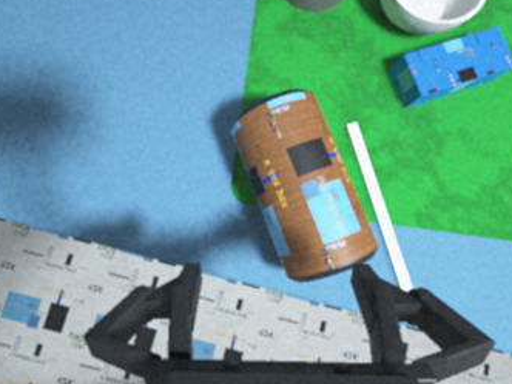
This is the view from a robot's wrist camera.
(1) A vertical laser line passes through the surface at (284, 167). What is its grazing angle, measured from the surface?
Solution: About 63°
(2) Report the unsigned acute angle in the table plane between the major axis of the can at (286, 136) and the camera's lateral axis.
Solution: About 69°
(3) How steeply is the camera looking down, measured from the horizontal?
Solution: About 78°
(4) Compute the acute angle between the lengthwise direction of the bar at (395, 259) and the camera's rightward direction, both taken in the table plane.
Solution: About 74°
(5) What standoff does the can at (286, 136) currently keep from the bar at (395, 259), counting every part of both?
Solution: About 3.3 cm
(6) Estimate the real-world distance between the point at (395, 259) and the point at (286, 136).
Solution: About 14.3 cm
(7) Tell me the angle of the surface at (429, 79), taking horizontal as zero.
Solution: About 0°
